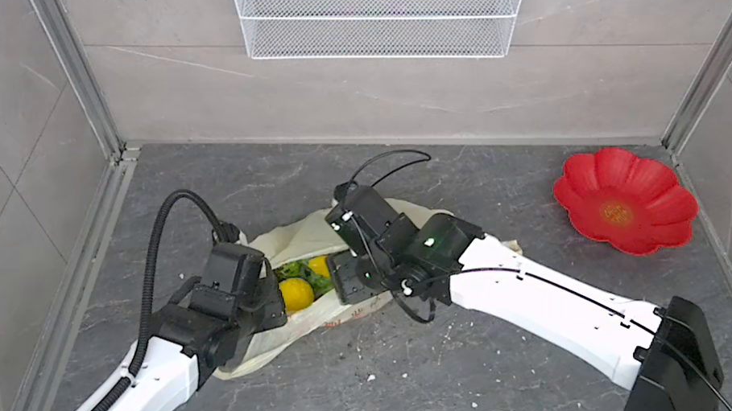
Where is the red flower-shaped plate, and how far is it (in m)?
(619, 197), 1.145 m
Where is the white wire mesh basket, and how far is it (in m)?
(283, 13), 0.955 m
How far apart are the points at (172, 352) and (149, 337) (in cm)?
2.8
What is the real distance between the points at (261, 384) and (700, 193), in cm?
95.3
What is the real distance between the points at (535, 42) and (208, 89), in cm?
63.3
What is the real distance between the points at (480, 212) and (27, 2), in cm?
86.4
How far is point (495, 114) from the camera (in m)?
1.215
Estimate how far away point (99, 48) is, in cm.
109.2
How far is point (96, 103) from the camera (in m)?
1.157
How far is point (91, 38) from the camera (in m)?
1.085
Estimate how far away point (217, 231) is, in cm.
73.5
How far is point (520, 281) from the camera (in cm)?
53.7
